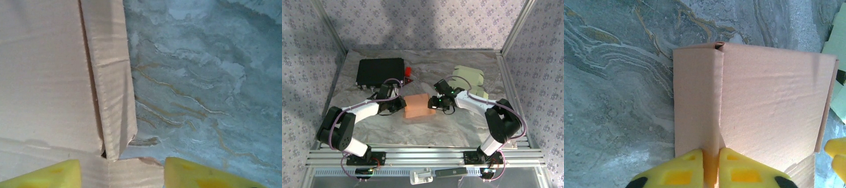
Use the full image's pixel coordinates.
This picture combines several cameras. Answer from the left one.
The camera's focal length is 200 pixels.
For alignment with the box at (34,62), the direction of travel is left.
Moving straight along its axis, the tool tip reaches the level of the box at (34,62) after 1.6 in.
